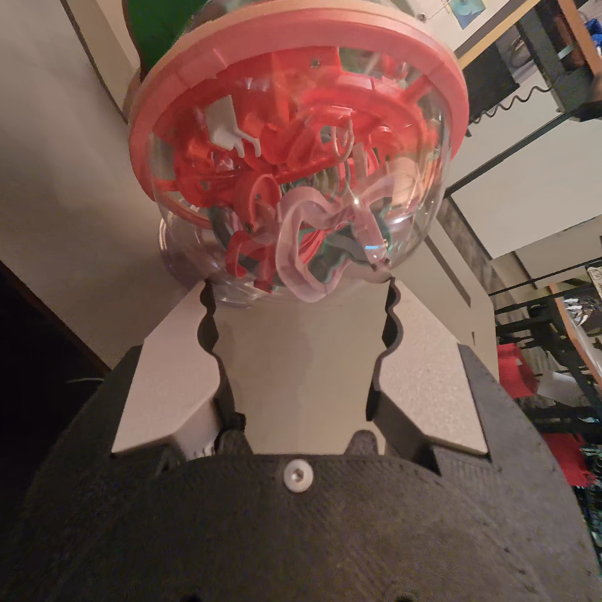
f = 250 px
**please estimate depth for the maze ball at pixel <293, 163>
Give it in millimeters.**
Maybe 84 millimeters.

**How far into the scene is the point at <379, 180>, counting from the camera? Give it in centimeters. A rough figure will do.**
Around 9 centimeters.

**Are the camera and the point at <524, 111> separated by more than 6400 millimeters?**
No.

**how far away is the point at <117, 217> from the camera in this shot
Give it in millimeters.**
It's 176 millimeters away.

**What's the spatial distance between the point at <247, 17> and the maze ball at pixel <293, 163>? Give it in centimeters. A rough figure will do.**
Close to 4 centimeters.

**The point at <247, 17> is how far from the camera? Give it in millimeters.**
66 millimeters from the camera.

